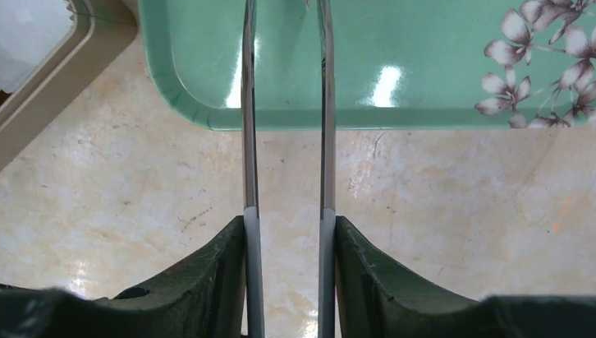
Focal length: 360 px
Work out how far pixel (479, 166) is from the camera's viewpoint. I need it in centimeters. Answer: 25.6
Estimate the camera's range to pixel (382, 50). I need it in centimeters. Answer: 22.8
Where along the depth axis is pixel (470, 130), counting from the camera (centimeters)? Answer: 24.8
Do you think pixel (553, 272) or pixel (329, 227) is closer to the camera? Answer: pixel (329, 227)
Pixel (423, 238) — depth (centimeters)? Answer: 27.3
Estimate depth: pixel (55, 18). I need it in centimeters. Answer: 22.2
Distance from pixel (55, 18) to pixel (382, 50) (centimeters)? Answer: 20.8
